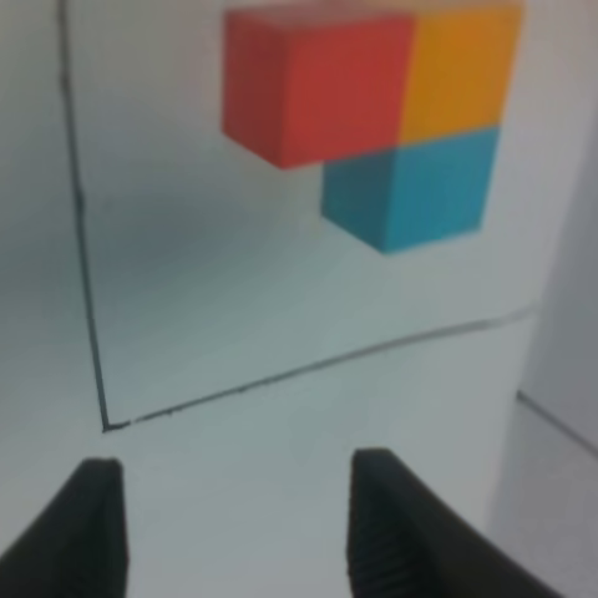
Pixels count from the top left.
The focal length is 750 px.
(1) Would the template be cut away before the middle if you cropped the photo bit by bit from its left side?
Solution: yes
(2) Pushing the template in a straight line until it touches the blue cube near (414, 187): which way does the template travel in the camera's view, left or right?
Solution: right
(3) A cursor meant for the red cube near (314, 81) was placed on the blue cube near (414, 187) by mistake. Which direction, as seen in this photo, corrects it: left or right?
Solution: left
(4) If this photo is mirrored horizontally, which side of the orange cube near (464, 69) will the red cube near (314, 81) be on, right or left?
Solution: right
